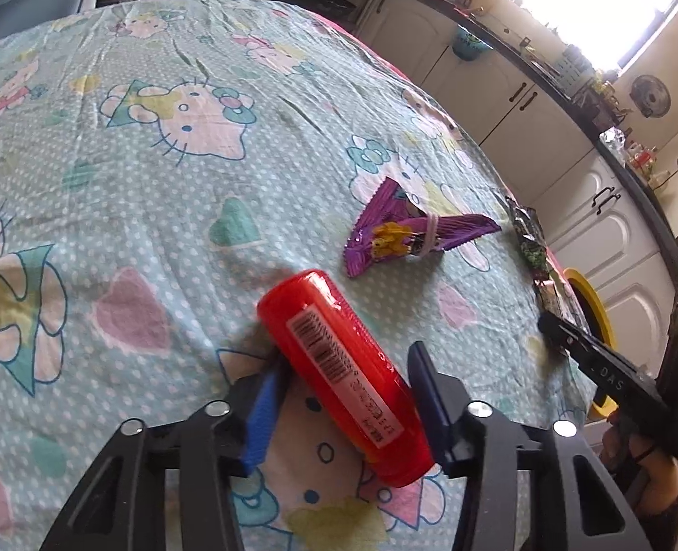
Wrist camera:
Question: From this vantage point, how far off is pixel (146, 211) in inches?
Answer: 4.8

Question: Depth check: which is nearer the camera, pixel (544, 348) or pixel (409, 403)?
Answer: pixel (409, 403)

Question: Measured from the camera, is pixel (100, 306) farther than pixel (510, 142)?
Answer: no

